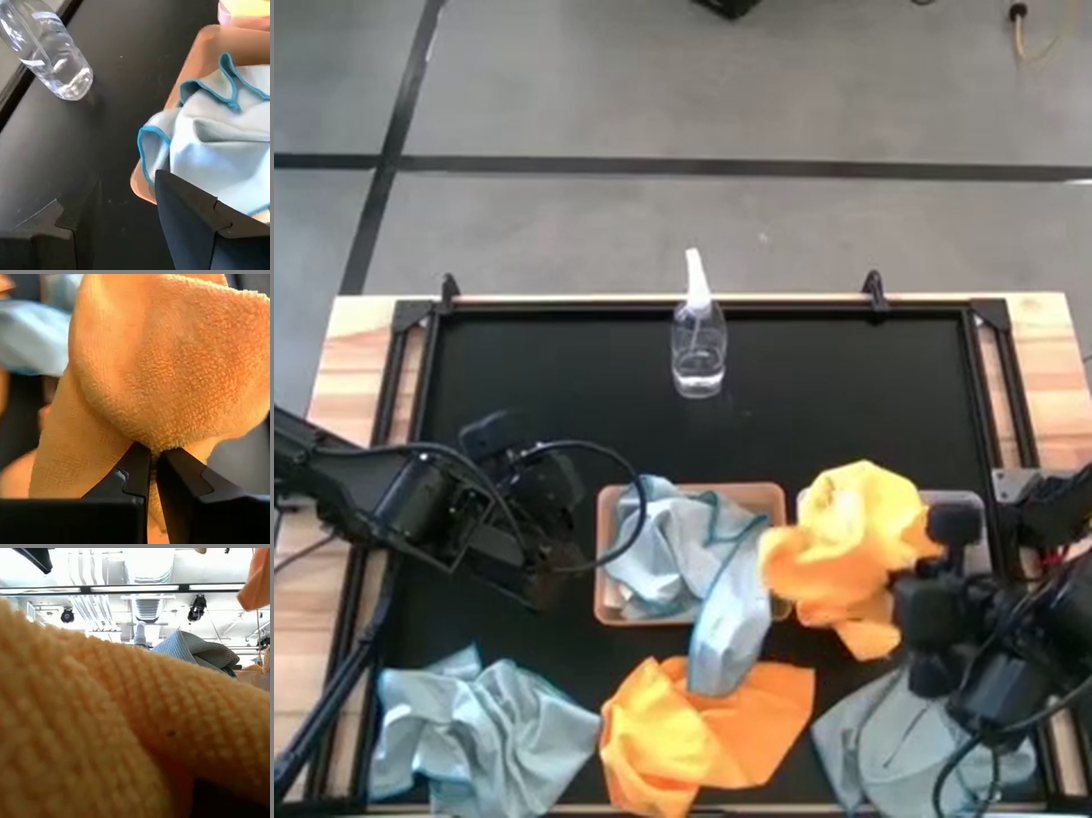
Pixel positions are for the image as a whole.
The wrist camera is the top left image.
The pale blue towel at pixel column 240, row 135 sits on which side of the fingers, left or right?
Right
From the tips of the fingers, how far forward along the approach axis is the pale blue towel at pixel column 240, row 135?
13cm
